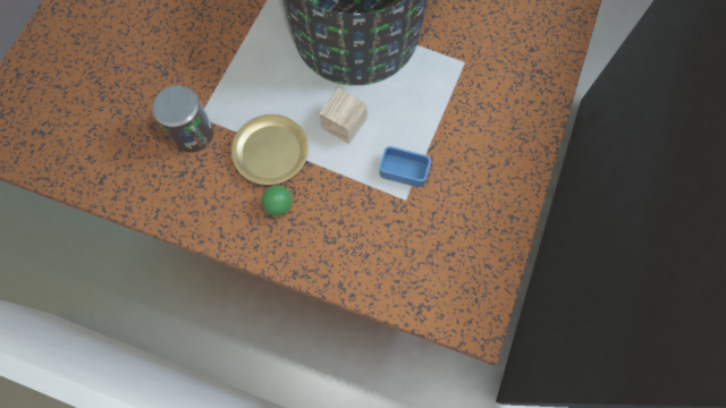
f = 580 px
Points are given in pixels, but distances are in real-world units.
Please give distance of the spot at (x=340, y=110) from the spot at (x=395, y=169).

137 mm.

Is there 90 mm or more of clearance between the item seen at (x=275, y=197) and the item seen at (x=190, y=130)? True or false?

True.

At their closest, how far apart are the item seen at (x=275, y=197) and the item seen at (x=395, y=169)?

154 mm.

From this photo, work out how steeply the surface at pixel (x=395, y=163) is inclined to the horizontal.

0°.

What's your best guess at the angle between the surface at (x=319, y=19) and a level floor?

90°.

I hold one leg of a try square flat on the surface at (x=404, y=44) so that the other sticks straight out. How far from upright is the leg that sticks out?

87°.

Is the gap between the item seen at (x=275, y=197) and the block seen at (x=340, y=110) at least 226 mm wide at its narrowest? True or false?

False.

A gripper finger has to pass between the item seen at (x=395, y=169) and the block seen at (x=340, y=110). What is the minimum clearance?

63 mm.

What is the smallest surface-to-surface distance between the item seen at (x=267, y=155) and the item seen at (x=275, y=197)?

9 mm.

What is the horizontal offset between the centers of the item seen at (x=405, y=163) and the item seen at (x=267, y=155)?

234 mm.

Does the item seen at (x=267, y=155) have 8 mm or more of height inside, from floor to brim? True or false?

True.

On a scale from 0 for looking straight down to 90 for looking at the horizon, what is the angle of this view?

19°.

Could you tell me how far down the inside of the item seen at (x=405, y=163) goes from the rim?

27 mm.

